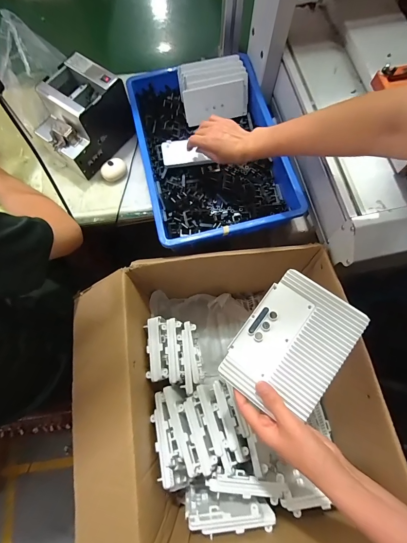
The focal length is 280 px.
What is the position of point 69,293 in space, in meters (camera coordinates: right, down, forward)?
(-0.342, 0.057, 0.703)

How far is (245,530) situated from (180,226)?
548mm

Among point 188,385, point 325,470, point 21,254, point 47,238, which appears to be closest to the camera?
point 325,470

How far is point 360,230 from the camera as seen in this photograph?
445mm

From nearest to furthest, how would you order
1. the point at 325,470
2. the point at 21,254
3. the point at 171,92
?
the point at 325,470 → the point at 21,254 → the point at 171,92

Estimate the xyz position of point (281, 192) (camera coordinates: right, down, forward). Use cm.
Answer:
(16.9, -17.1, 60.2)

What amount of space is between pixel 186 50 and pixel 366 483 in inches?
46.47

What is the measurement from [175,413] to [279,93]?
0.699 metres

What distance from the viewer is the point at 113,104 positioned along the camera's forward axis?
59.6 centimetres

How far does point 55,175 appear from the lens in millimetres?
645

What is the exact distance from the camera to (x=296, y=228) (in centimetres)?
60.9

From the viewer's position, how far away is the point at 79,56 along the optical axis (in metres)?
0.561

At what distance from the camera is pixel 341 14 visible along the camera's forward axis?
1.840ft

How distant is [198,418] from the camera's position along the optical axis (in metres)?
0.534

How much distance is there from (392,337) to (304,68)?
2.587 feet

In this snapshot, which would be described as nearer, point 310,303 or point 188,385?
point 310,303

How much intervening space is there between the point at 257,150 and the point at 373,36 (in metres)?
0.315

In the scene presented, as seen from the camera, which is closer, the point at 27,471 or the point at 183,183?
the point at 183,183

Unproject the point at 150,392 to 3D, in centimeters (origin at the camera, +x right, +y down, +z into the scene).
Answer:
(-10.8, 24.9, 56.6)

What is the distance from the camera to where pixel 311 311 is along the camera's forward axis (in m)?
0.396

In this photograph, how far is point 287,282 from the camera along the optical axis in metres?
0.410

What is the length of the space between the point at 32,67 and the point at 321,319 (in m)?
0.681

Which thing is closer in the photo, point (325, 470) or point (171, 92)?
point (325, 470)
